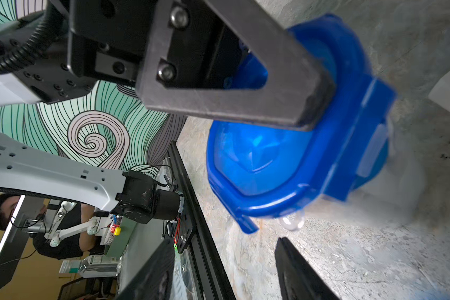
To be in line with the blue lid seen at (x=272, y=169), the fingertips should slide 20 millimetres right.
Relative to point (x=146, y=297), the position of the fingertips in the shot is higher.
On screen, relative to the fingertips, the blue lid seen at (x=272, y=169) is higher.
